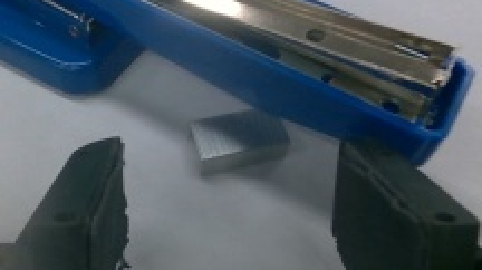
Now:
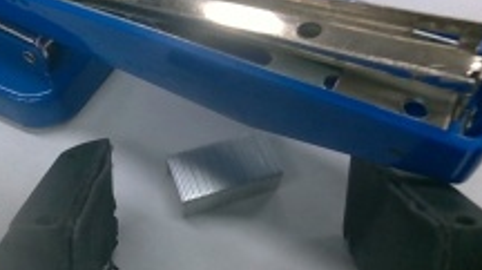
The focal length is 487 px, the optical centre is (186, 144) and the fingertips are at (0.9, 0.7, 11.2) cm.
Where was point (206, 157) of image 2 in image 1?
[224, 124]
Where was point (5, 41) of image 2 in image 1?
[53, 16]
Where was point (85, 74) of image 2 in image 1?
[121, 49]
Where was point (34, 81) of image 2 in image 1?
[76, 52]
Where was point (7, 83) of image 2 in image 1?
[52, 53]
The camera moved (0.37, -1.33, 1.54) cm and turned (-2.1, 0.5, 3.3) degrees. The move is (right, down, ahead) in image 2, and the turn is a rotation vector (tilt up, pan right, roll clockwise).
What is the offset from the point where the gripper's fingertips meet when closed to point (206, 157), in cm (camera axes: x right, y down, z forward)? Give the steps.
Same point in image 1: (224, 124)
Lens distortion: small
Corrected for the turn = (224, 124) rotated by (2.1, -0.5, -3.3) degrees = (218, 104)
Disparity in y = 104 − 157 = -53 px
Pixels from centre = 104 − 144 = -40 px
Depth = (focal length × move down − pixels from centre × move ahead) / disparity = (487 × (-1.33) − (-40) × 1.54) / (-53) = (-647.71 − (-61.6)) / (-53) = -586.11 / (-53) = 11.1 cm
Right of the camera = (x − centre x) × depth / focal length = (206 − 186) × 11.1 / 487 = 0.5 cm
Down from the camera = (y − centre y) × depth / focal length = (157 − 144) × 11.1 / 487 = 0.3 cm
Offset = (right, down, depth) − fingertips = (0.5, 0.3, 11.1) − (0.9, 0.7, 11.2) = (-0.4, -0.4, -0.1) cm
Is that point where the fingertips would close? yes
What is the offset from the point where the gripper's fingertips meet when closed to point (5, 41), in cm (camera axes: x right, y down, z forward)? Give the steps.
Same point in image 1: (53, 16)
Lens distortion: small
Corrected for the turn = (53, 16) rotated by (2.1, -0.5, -3.3) degrees = (39, 5)
Disparity in y = 5 − 41 = -36 px
Pixels from centre = 5 − 144 = -139 px
Depth = (focal length × move down − pixels from centre × move ahead) / disparity = (487 × (-1.33) − (-139) × 1.54) / (-36) = (-647.71 − (-214.06)) / (-36) = -433.65 / (-36) = 12.0 cm
Right of the camera = (x − centre x) × depth / focal length = (5 − 186) × 12.0 / 487 = -4.5 cm
Down from the camera = (y − centre y) × depth / focal length = (41 − 144) × 12.0 / 487 = -2.5 cm
Offset = (right, down, depth) − fingertips = (-4.5, -2.5, 12.0) − (0.9, 0.7, 11.2) = (-5.4, -3.2, 0.8) cm
Is that point where the fingertips would close? no
